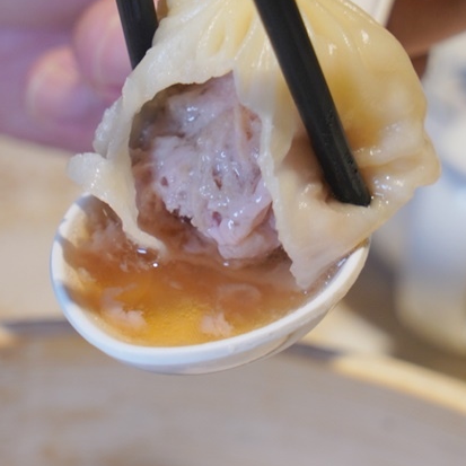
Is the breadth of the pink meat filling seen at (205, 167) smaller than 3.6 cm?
Yes

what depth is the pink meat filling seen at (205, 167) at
24.0 cm

